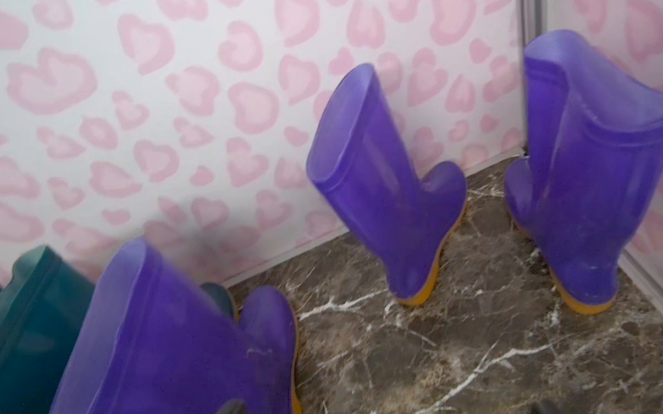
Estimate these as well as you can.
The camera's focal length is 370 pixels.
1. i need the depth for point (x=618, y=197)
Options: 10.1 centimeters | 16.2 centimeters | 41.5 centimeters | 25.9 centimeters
25.9 centimeters
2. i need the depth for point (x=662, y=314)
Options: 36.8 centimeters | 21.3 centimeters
36.8 centimeters
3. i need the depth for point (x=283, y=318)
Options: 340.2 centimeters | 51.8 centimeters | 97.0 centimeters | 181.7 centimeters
51.8 centimeters
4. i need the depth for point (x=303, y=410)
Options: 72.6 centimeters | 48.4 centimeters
48.4 centimeters
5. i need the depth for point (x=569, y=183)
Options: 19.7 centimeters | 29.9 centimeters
29.9 centimeters
